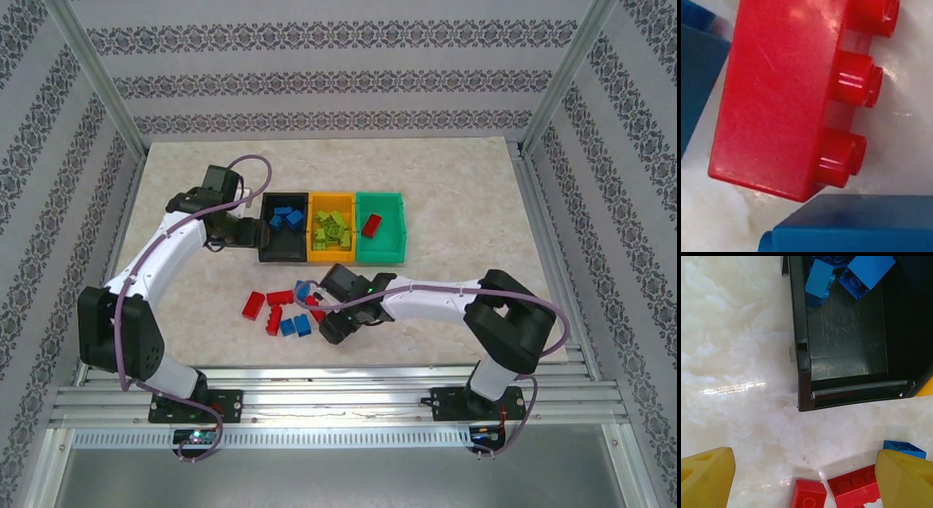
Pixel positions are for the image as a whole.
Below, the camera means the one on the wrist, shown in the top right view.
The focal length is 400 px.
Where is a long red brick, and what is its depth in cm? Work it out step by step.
Location: (804, 51)
Endpoints: (734, 36), (873, 63)
Size in pixels = √((873 − 734)² + (63 − 36)²) = 142 px
Real size ≈ 2.5 cm
Distance from the camera = focal length × real size ÷ size in pixels = 400 × 2.5 ÷ 142 = 7.0 cm
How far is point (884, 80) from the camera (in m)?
0.097
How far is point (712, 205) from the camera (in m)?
0.107
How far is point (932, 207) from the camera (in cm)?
8.7
